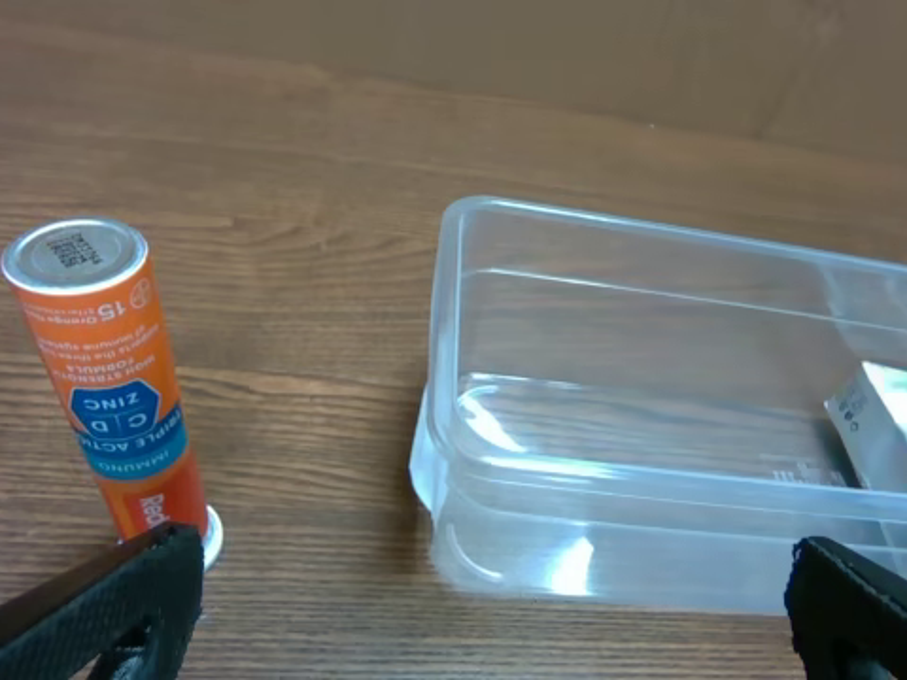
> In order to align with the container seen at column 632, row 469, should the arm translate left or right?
right
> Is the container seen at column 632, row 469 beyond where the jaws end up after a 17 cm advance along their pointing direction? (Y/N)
N
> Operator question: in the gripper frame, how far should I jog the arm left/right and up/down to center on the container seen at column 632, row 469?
right 4.0 cm; down 3.7 cm
